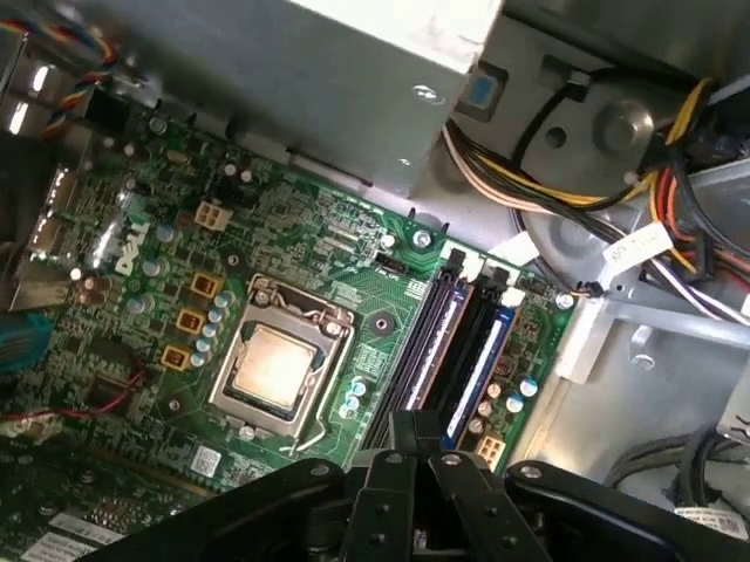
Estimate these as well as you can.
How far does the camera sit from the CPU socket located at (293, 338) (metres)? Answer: 0.213 metres.
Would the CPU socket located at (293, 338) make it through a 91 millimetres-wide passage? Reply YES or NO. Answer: YES.
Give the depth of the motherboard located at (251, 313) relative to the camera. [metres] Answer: 0.212 metres.
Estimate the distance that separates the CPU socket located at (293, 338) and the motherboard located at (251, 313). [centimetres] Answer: 2.3 centimetres.
